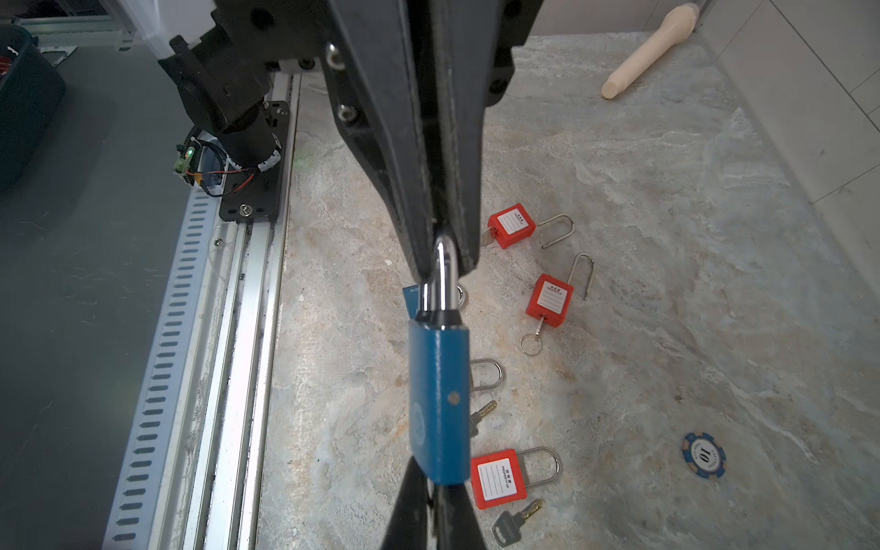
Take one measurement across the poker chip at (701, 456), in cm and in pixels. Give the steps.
Real size ~ 3.9 cm
Opposite edges: (690, 467), (718, 443)
Size in the image = sqrt((718 - 690)**2 + (467 - 443)**2) = 37 px
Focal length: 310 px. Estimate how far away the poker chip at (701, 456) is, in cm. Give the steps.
Depth = focal length * real size / size in the image = 310 * 3.9 / 37 = 32.7 cm
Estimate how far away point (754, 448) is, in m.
0.313
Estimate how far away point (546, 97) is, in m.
0.498
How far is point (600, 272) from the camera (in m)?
0.384
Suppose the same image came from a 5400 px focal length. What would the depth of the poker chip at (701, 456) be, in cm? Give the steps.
Depth = focal length * real size / size in the image = 5400 * 3.9 / 37 = 569.2 cm
